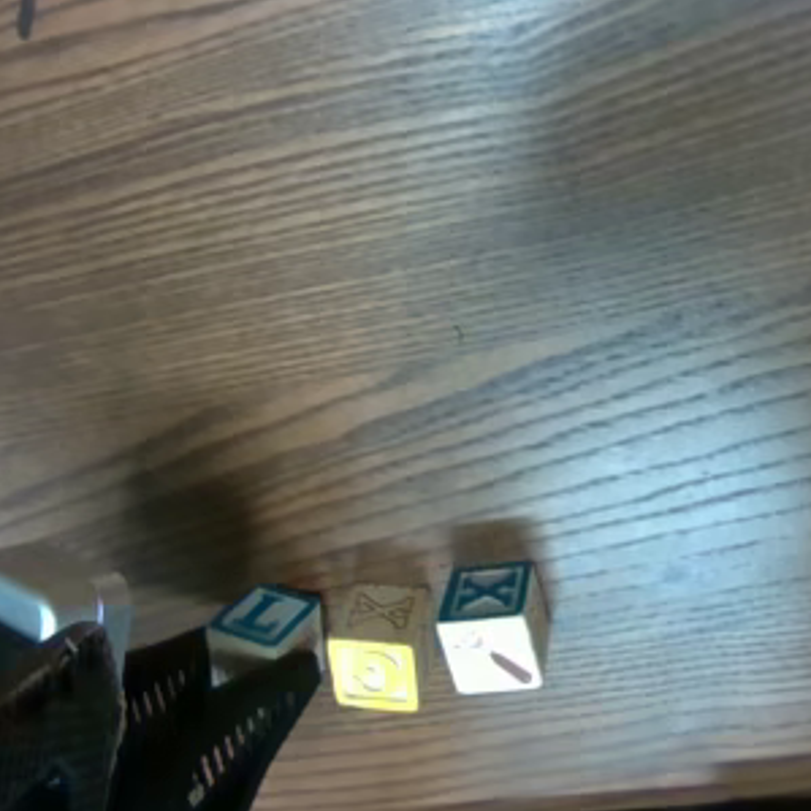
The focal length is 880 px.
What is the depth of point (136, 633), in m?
0.350
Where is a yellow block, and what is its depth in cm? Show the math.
Pixel: (375, 682)
Edge pixels: (331, 671), (415, 679)
Size in the image = √((415 - 331)² + (679 - 671)²) = 84 px
Physical size ≈ 2.9 cm
Distance = focal length × physical size / size in the image = 880 × 2.9 / 84 = 30.4 cm
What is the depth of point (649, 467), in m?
0.283
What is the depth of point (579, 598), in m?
0.309
